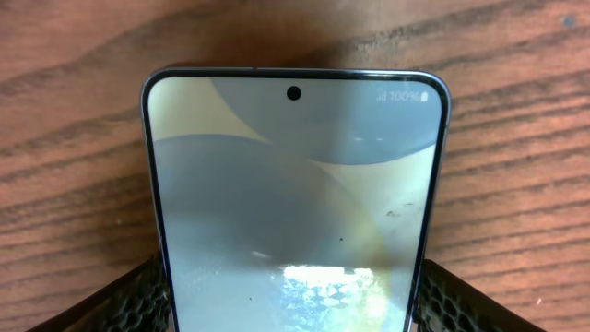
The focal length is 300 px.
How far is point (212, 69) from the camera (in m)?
0.073
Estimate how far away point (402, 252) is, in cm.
8.6
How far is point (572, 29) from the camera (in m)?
0.074
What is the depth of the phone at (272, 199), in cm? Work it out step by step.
Real size ~ 7.6 cm
Edge pixels: (154, 199), (433, 199)
Size in pixels = 433 - 154 = 279 px
Distance = focal length * real size / size in pixels = 300 * 7.6 / 279 = 8.2 cm
